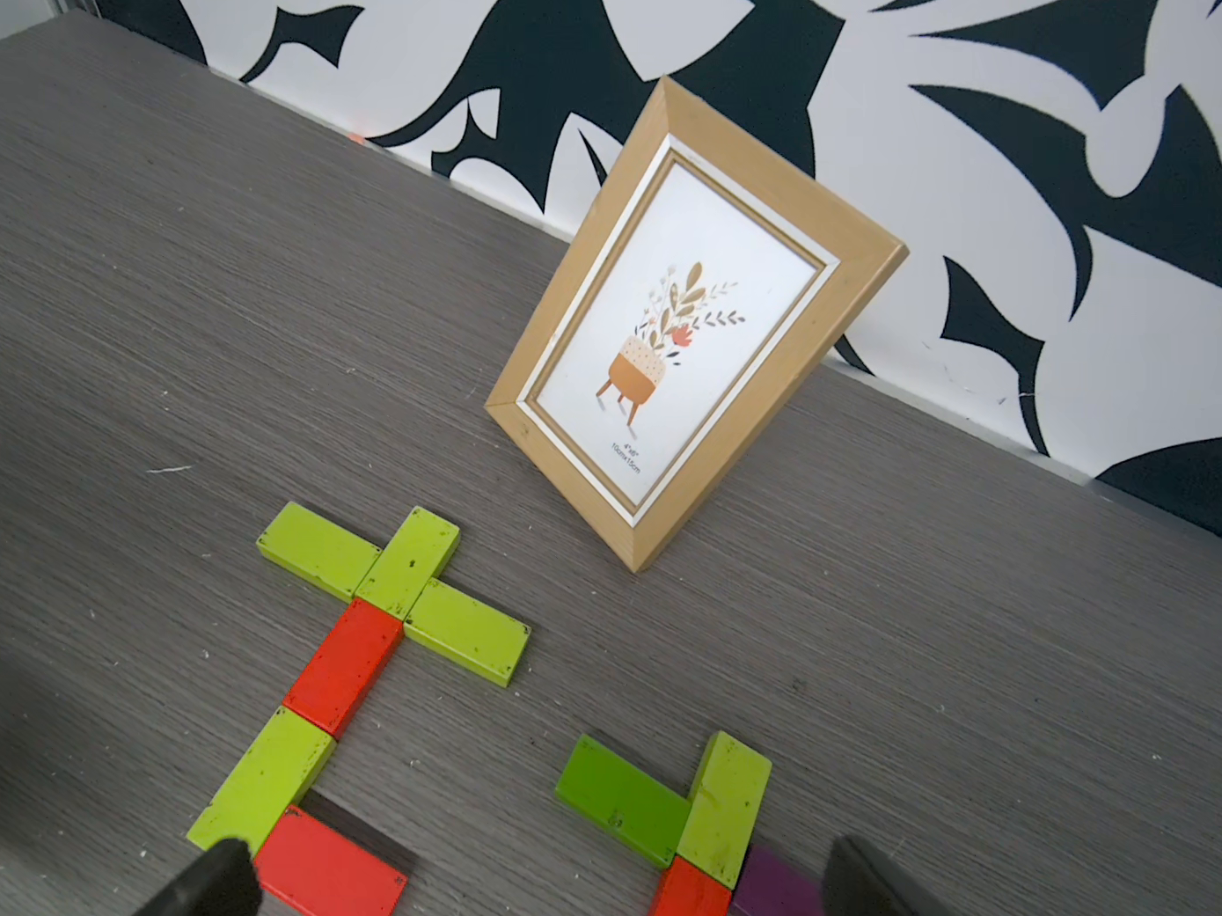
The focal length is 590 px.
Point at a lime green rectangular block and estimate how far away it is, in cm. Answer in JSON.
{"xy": [731, 781], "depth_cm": 28.0}
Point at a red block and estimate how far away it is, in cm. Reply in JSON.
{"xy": [690, 906], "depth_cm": 25.3}
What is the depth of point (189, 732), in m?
0.28
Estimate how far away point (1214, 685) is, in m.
0.36
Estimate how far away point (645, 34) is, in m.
0.40
